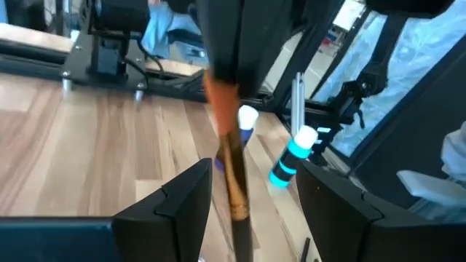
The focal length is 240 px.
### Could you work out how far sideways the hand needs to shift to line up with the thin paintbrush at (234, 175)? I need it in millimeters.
left by 10

